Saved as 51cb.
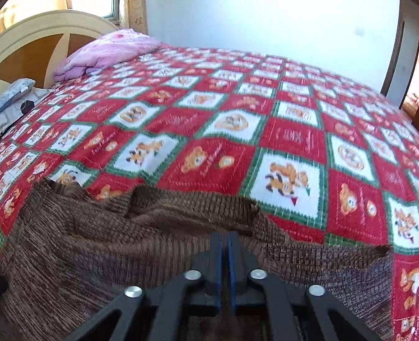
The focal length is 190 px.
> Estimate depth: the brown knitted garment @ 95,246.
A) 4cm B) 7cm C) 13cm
C
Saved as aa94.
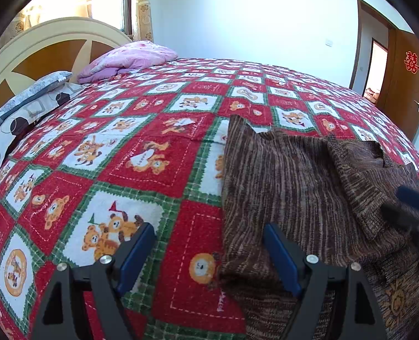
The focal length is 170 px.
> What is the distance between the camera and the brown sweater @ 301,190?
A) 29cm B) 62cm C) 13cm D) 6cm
C
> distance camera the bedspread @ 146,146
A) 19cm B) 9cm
A
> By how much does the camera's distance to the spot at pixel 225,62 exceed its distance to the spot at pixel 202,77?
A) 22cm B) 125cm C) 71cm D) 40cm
D
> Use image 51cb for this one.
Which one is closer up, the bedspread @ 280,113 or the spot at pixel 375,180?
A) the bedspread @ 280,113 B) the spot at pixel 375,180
B
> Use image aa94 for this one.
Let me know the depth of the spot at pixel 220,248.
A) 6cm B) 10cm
B
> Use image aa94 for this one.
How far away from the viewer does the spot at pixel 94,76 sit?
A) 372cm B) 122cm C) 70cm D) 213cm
C
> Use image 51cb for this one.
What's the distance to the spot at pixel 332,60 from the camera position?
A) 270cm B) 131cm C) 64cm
B
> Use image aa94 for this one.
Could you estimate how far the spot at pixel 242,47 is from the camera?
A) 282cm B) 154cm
B
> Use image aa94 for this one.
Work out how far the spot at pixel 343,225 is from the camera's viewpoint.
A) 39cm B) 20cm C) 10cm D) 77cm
C
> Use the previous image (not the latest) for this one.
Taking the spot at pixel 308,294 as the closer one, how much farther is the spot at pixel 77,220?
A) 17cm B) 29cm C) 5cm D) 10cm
D
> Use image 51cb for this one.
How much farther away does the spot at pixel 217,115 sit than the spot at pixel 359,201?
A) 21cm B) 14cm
B
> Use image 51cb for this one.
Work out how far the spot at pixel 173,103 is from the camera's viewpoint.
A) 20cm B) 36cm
B
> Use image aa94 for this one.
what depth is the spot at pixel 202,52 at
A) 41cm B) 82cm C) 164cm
C
